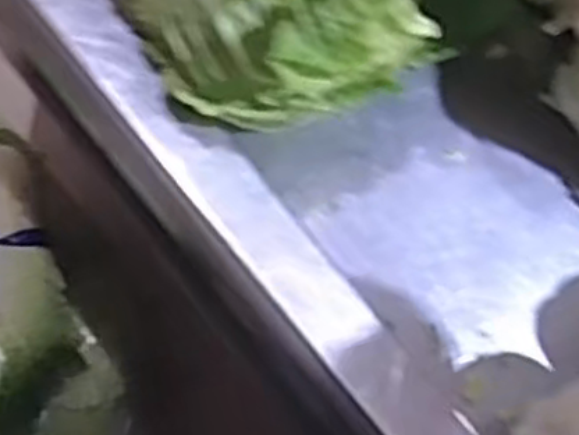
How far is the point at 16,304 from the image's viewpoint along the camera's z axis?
102.1 cm

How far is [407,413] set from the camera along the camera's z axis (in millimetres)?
657

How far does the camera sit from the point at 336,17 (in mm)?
572

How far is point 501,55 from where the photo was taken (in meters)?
0.777

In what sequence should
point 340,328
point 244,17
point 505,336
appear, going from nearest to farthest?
point 244,17, point 340,328, point 505,336

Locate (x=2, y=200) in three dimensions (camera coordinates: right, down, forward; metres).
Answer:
(-0.301, -0.019, 1.042)

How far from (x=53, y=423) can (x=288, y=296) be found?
0.575 m

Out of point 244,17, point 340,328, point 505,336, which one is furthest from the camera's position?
point 505,336

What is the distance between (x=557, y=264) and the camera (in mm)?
759

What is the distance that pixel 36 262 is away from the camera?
3.415 feet

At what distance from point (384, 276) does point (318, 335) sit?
0.087m

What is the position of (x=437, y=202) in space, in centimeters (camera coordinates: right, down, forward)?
(10.2, -1.0, 74.8)

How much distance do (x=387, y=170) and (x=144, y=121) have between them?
0.600ft

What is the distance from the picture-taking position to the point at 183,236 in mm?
691

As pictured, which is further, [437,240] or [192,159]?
[437,240]

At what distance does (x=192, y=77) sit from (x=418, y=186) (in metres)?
0.196

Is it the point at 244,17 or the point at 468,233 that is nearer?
the point at 244,17

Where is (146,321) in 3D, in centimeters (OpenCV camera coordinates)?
(-18.4, 13.4, 130.4)

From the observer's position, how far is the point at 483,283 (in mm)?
739

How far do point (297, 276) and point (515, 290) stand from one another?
0.169m

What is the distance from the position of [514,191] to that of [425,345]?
0.434 feet

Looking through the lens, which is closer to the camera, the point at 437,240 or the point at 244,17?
the point at 244,17

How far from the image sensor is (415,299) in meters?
0.723
